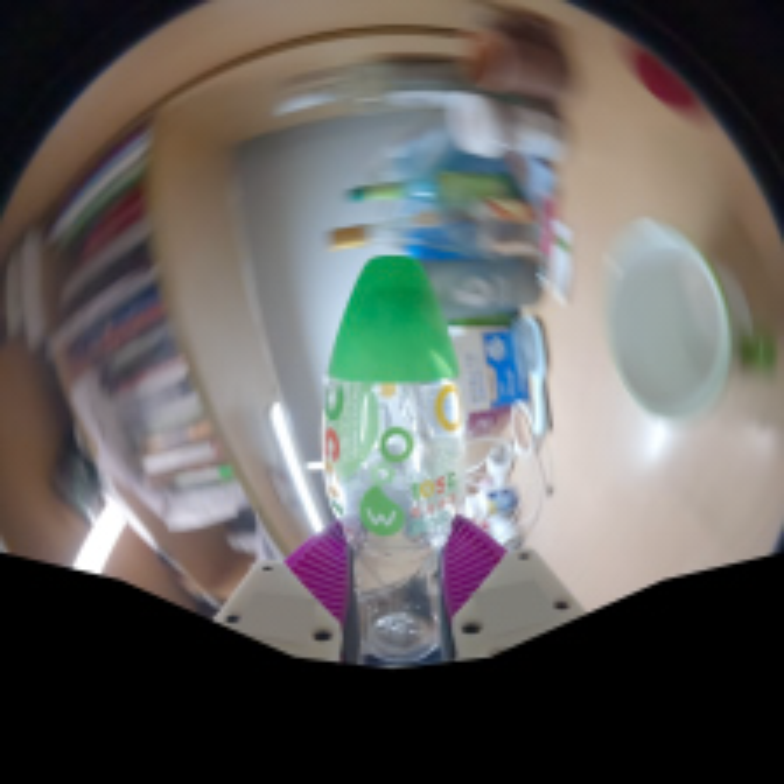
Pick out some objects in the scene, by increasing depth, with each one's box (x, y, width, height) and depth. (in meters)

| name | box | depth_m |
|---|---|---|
| green object | [346, 172, 172, 34] | 0.334 |
| book | [140, 420, 74, 35] | 0.376 |
| book | [140, 441, 80, 35] | 0.378 |

